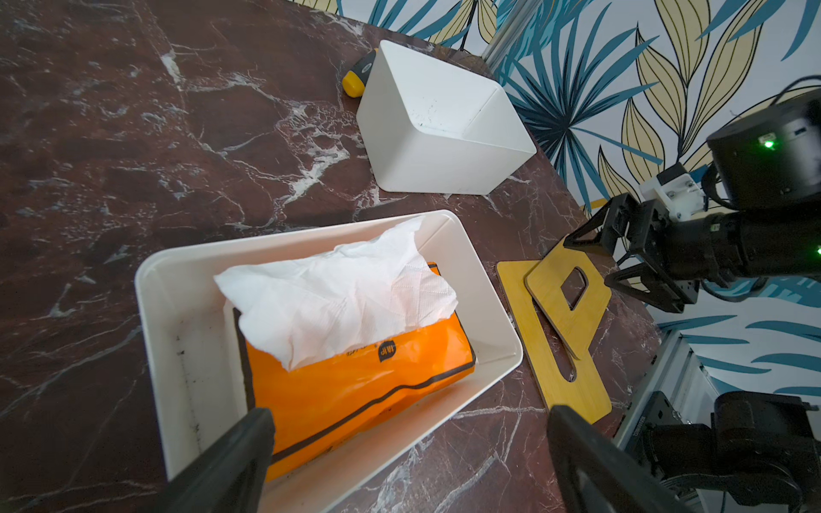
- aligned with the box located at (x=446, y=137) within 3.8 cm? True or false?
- False
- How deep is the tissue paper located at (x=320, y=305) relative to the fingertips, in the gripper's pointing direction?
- Roughly 7.0 cm
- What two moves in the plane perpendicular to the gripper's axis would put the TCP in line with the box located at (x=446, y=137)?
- Right by 3.8 cm, up by 5.5 cm
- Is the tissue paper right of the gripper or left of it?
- Left
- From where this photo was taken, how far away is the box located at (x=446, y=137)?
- Roughly 29.7 cm
